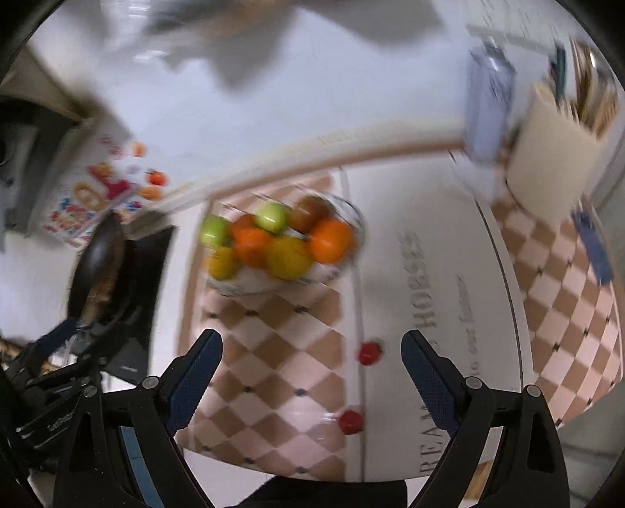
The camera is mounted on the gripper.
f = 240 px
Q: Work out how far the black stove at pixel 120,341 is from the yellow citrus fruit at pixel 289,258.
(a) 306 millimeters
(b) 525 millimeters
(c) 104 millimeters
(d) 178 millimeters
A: b
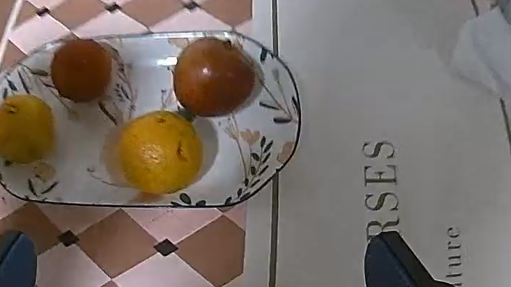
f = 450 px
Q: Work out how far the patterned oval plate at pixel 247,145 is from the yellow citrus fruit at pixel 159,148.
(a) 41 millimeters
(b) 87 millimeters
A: b
